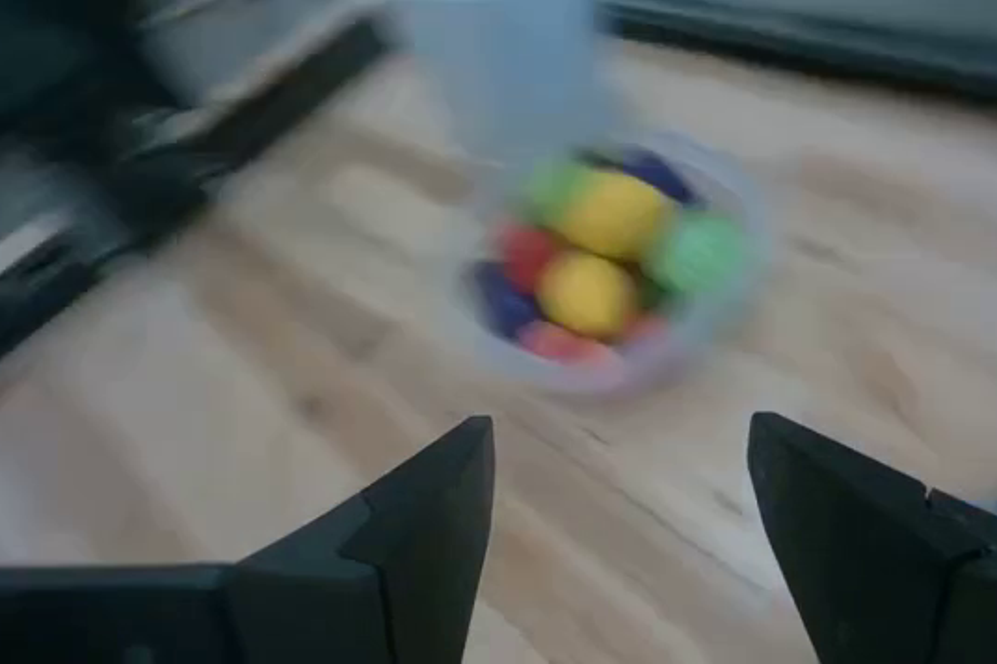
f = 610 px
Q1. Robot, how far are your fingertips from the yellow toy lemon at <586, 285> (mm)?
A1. 206

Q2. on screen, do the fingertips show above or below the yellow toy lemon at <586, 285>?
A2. below

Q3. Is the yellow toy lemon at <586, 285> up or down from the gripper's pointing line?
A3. down

